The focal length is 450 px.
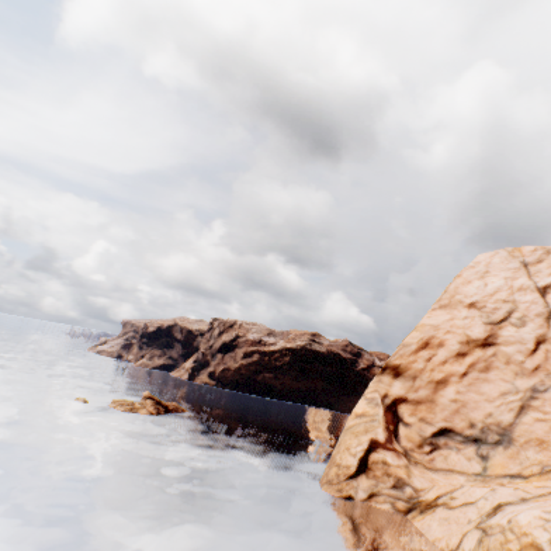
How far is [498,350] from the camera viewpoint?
143 feet

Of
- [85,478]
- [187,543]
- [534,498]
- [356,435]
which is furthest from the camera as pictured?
[356,435]

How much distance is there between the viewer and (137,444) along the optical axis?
132 feet

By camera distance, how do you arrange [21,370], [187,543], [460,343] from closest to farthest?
[187,543], [460,343], [21,370]

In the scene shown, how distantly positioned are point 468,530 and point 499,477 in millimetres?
12429

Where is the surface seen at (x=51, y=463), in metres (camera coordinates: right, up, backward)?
(-14.99, -12.87, -32.02)

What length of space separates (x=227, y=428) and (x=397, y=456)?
24.4 metres

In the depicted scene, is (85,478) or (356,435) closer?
(85,478)

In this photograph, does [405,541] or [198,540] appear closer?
[198,540]

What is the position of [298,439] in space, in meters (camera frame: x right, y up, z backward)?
(3.16, -20.52, -55.46)

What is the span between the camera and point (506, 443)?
122 feet

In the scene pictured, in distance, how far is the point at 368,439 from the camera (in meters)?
37.8

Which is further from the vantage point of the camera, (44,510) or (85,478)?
(85,478)

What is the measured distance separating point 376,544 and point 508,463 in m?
17.3

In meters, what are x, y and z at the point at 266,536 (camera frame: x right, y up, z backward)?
(-0.38, -14.58, -24.91)

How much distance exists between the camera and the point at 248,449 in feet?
150

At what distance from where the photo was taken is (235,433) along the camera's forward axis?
172 ft

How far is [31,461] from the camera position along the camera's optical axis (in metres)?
31.7

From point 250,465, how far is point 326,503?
9.19 meters

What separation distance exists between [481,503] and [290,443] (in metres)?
27.0

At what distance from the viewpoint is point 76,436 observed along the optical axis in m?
40.1

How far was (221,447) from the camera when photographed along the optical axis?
145 ft

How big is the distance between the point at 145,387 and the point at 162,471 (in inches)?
1900
